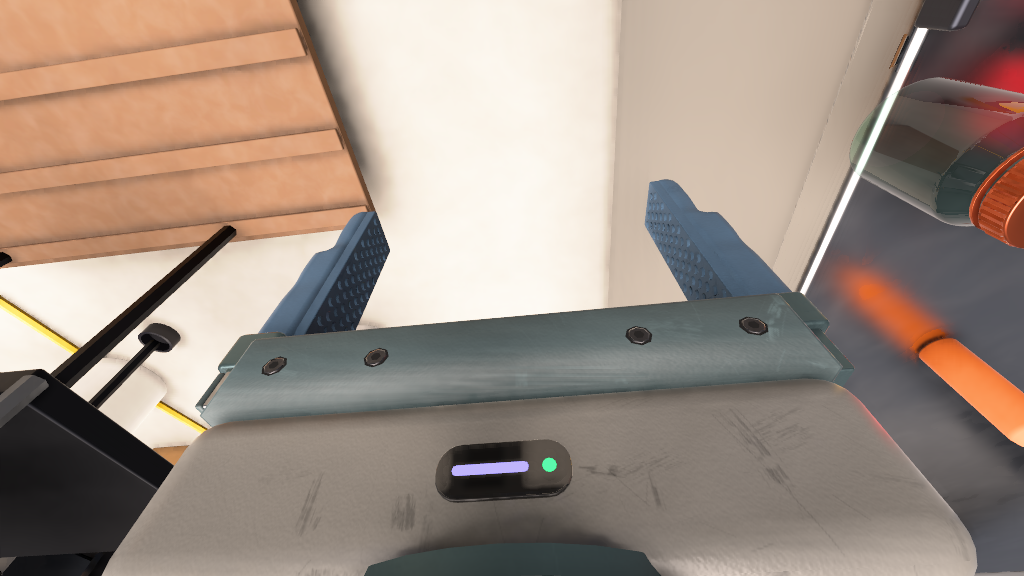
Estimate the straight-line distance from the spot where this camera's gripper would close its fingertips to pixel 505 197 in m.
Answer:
1.08

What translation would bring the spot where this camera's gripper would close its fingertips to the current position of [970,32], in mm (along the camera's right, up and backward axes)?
(275, 124, -68)

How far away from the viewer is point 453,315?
1.52 metres

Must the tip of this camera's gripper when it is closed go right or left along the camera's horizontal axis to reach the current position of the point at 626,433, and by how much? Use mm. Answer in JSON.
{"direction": "right", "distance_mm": 17}

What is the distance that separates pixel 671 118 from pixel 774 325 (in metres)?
0.71

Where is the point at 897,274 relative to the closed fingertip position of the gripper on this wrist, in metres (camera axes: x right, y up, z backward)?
(0.345, -0.018, -0.181)

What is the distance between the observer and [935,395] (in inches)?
17.90

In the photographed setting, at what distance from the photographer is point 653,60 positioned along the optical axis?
0.72m

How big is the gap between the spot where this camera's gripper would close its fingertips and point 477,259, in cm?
119.9

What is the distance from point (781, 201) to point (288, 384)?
470 mm

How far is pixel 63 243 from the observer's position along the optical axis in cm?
109.2

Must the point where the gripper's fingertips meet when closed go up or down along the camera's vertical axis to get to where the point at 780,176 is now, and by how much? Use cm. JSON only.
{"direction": "up", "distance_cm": 8.6}

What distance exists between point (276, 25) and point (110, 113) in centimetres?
48.5

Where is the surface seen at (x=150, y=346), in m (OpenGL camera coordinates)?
(-1.414, -0.229, -1.494)

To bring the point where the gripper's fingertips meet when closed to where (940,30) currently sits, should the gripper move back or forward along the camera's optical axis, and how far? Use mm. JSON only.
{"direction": "forward", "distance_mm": 67}

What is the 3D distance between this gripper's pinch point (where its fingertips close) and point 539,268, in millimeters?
1222

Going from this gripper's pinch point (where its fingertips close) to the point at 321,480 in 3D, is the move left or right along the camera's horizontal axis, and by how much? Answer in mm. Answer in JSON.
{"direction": "left", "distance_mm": 28}

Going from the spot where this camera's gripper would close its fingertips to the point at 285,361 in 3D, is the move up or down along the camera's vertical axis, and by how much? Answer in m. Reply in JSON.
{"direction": "down", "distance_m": 0.044}

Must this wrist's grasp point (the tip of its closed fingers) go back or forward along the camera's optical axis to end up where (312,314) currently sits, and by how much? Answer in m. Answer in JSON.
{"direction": "back", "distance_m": 0.053}

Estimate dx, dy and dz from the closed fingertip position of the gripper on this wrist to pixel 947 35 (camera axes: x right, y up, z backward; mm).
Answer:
(262, 122, -69)
